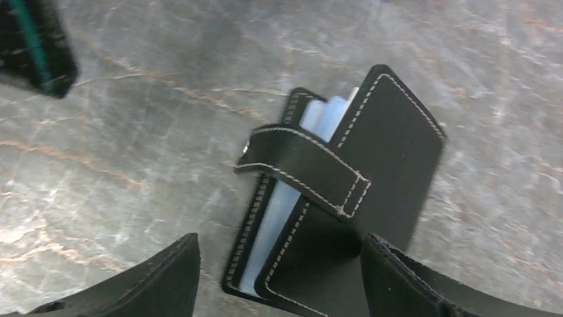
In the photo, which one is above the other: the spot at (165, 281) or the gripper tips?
The gripper tips appear above the spot at (165, 281) in the photo.
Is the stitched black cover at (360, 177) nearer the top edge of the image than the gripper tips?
Yes.
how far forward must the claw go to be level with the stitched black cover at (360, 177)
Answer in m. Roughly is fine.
0.02m from the fingertips.
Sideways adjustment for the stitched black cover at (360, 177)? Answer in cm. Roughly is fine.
About 3cm to the right.
